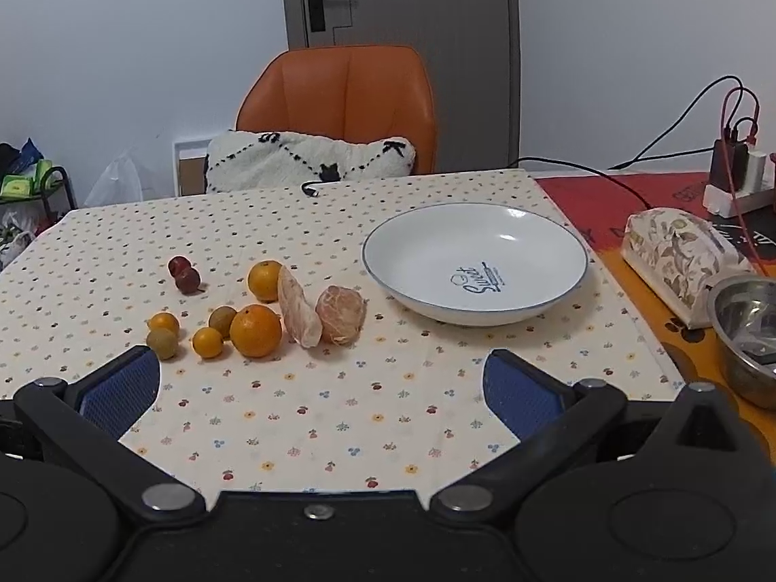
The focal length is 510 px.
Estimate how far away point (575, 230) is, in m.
0.545
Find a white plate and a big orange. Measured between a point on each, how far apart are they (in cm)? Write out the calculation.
White plate: at (461, 264), depth ≈ 49.8 cm
Big orange: at (257, 328), depth ≈ 39.5 cm
Gap in the image plane ≈ 19.7 cm
Depth gap = 49.8 - 39.5 = 10.3 cm
Total distance = √(gap in the image plane² + depth gap²) = √(19.7² + 10.3²) = 22.2 cm
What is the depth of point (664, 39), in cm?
91.8
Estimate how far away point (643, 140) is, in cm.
108.2
